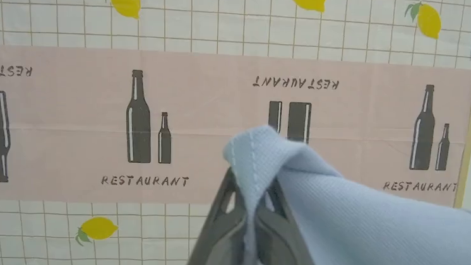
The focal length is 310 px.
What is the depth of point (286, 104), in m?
0.576
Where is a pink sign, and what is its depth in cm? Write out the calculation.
Position in the image: (17, 123)
Edges: (159, 202), (163, 52)
Apparent size = sqrt((163 - 159)^2 + (202 - 52)^2) = 150 px
True size ≈ 27.5 cm
Distance from the camera = focal length * true size / apparent size = 310 * 27.5 / 150 = 56.8 cm
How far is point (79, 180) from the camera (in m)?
0.581
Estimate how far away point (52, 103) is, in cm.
54.7
